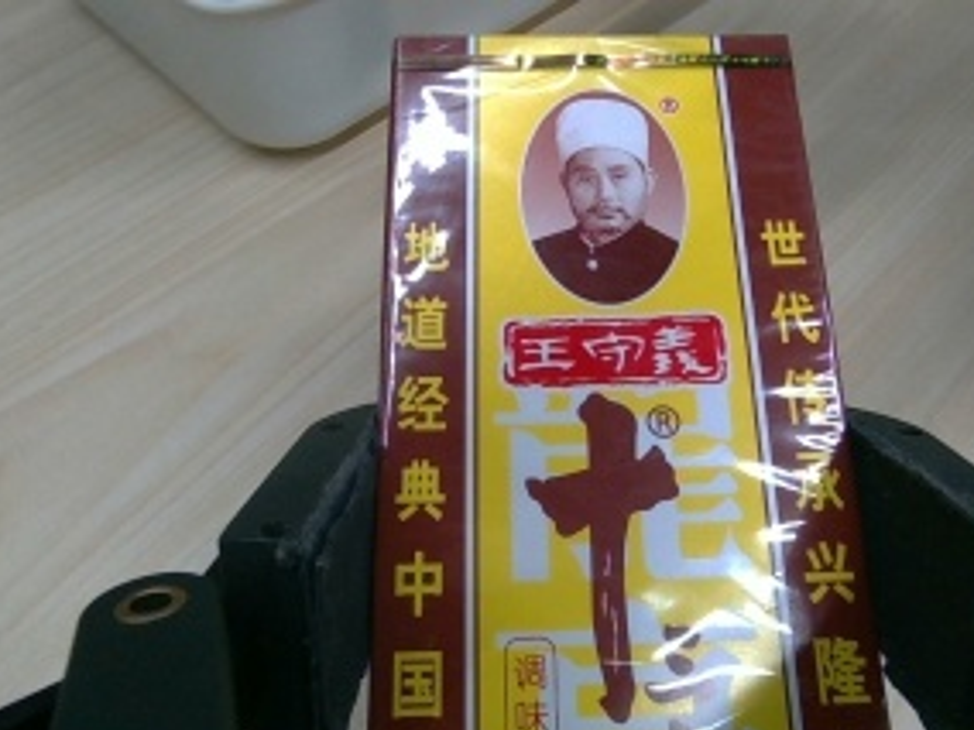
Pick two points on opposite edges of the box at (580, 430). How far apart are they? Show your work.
Physical size ≈ 5.0 cm
Edges: (382, 430), (841, 430)
Apparent size = 841 - 382 = 459 px
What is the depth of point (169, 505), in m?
0.16
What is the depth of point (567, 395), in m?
0.08
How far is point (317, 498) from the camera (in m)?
0.07
